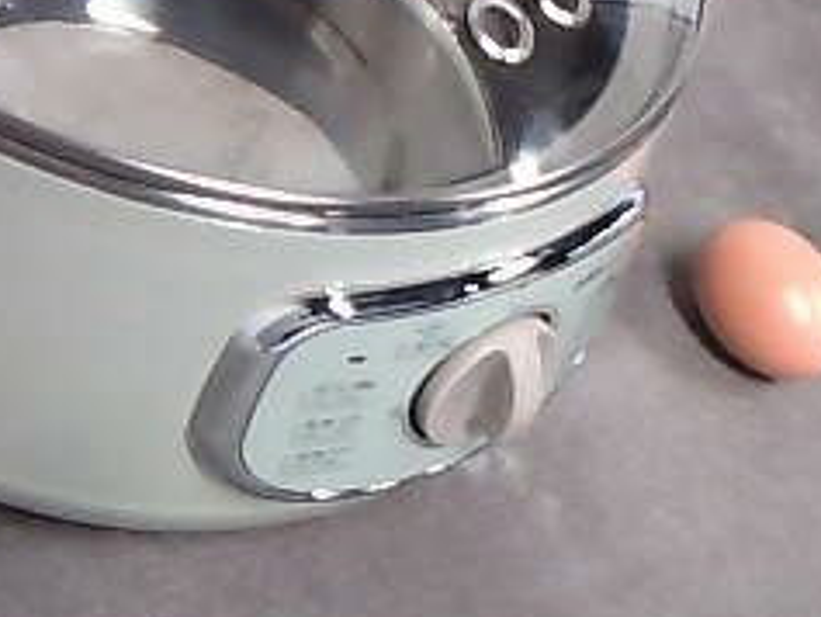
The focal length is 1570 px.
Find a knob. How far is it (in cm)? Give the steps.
Position in the image: (493, 383)
Endpoints: (414, 426), (557, 354)
Span in the image = sqrt((557 - 414)**2 + (426 - 354)**2) = 160 px
True span ~ 3.8 cm
Distance = focal length * true span / span in the image = 1570 * 3.8 / 160 = 37.3 cm
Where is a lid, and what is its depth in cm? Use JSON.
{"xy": [400, 1], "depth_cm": 46.5}
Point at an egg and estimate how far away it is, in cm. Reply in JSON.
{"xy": [770, 292], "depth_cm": 52.0}
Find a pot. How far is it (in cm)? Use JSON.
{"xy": [140, 77], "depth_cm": 46.9}
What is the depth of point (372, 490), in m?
0.385
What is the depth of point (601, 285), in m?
0.391
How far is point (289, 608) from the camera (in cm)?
41.2
